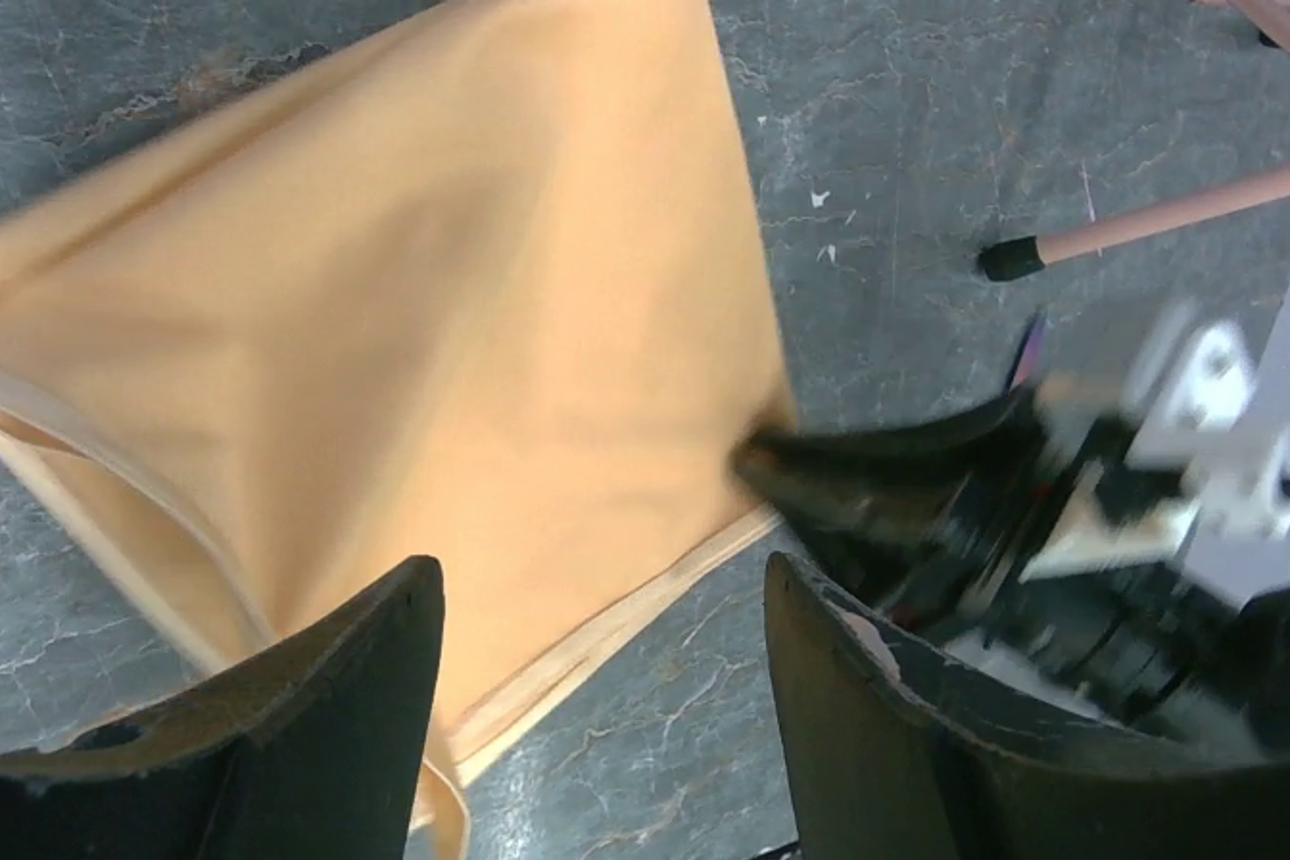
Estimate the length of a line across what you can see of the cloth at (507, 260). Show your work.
Actual size ~ 25.7 cm
Edges: (141, 608), (719, 60)
Size in the image = sqrt((719 - 141)**2 + (608 - 60)**2) = 796 px
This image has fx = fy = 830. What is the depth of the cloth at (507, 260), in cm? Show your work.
Distance from the camera = focal length * actual size / size in the image = 830 * 25.7 / 796 = 26.8 cm
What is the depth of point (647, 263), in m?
0.300
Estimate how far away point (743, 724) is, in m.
0.425
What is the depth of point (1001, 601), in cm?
26.4
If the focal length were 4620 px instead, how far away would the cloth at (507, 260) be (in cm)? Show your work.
Distance from the camera = focal length * actual size / size in the image = 4620 * 25.7 / 796 = 149.2 cm
